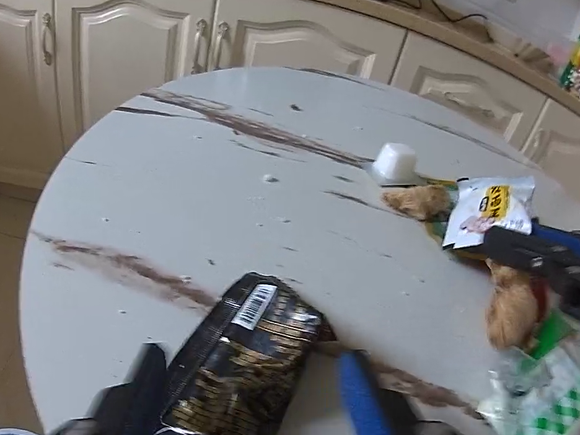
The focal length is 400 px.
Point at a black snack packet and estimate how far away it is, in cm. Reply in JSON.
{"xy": [245, 380], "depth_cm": 13.9}
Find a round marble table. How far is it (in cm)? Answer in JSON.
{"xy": [190, 207], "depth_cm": 22.4}
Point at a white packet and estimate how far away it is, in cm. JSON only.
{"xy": [492, 207], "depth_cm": 20.9}
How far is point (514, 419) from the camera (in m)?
0.149
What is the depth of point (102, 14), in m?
0.742
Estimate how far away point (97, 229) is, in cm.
19.8
